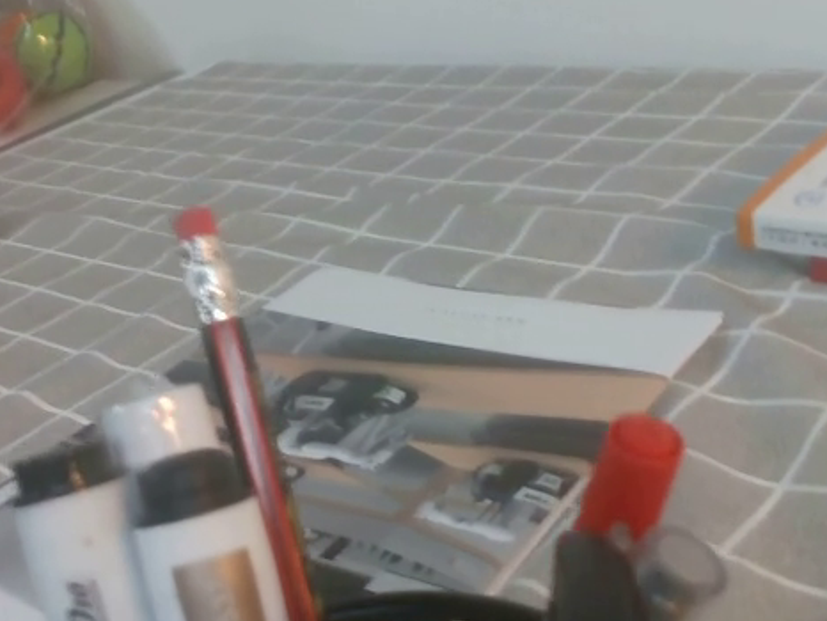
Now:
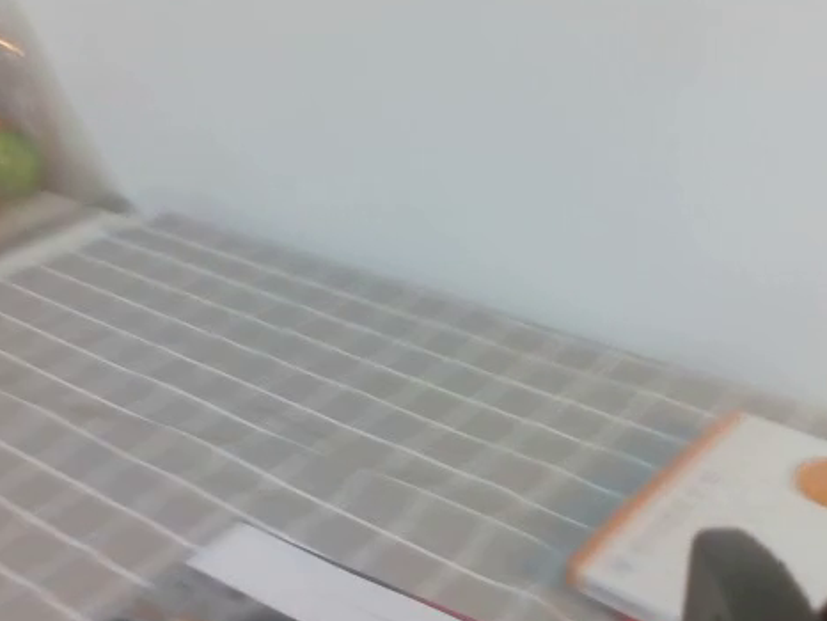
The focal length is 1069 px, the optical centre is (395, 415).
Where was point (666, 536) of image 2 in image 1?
out of view
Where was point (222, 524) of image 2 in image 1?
[298, 274]
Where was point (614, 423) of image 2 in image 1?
[766, 123]
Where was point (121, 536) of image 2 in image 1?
[186, 300]
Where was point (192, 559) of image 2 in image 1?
[265, 306]
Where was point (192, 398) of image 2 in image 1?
[261, 187]
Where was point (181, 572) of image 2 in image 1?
[254, 317]
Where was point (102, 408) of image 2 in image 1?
[161, 211]
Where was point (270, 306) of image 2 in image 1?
[342, 108]
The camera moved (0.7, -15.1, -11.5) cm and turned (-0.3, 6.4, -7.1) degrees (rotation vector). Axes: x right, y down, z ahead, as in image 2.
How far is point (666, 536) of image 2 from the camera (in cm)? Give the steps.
Same point in image 1: out of view, so can't triangulate
Depth ≈ 58.7 cm
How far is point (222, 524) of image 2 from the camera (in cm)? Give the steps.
Same point in image 1: (298, 274)
Lens distortion: small
Corrected for the turn = (298, 274) rotated by (0.3, -6.4, 7.1) degrees = (195, 247)
Shift in y = 247 - 524 = -277 px
Pixels from centre = 247 - 415 = -168 px
Depth = (focal length * move down - pixels from centre * move ahead) / shift = (1069 * (-15.1) - (-168) * (-11.5)) / (-277) = (-16141.9 - 1932) / (-277) = -18073.9 / (-277) = 65.2 cm
